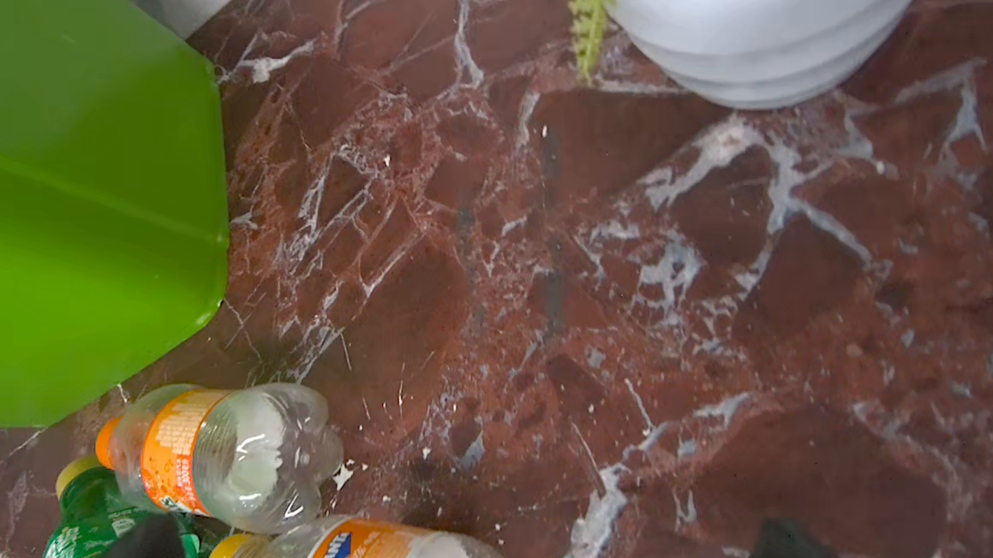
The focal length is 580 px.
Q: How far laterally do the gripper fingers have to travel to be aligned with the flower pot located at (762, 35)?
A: Something like 3.8 in right.
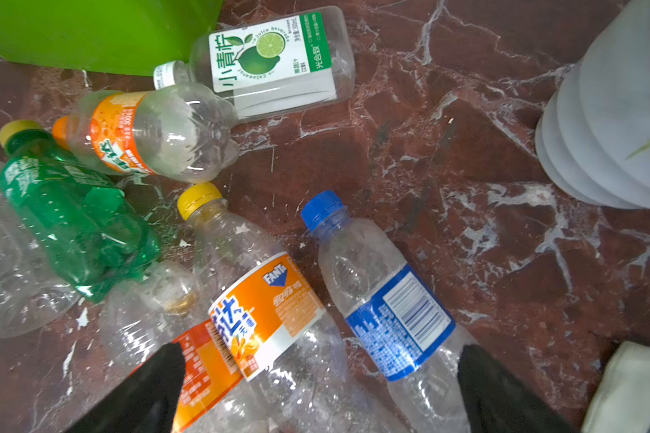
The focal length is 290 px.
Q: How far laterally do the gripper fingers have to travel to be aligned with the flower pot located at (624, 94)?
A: Something like 6.1 in right.
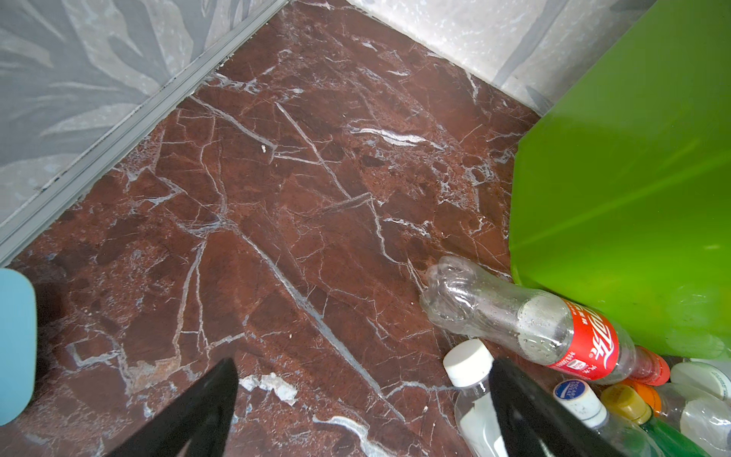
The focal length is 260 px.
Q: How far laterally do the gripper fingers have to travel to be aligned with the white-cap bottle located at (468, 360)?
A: Something like 3.4 in right.
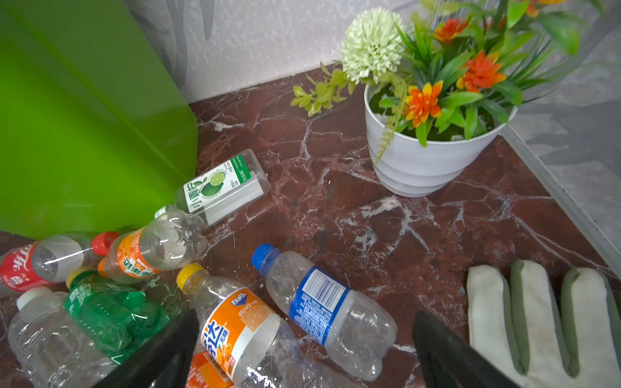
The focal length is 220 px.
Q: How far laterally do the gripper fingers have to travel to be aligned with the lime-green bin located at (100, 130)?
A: Something like 8.1 in left.
